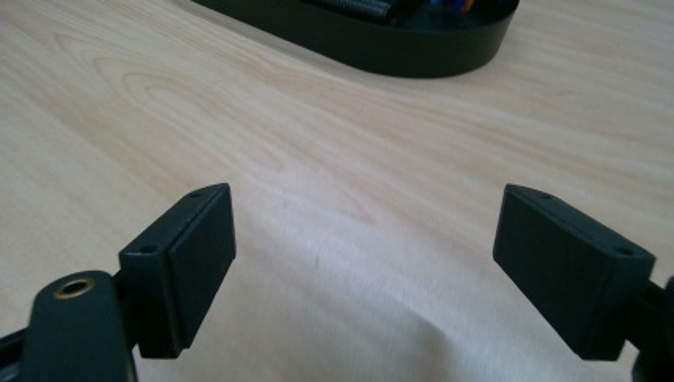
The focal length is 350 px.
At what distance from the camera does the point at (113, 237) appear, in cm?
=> approximately 13.4 centimeters
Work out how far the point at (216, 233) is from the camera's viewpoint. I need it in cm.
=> approximately 8.7 centimeters
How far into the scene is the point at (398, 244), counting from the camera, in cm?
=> approximately 13.9 centimeters
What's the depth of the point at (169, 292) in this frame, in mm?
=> approximately 65 millimeters
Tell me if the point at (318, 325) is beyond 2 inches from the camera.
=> yes
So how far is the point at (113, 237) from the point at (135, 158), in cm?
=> approximately 4.4 centimeters
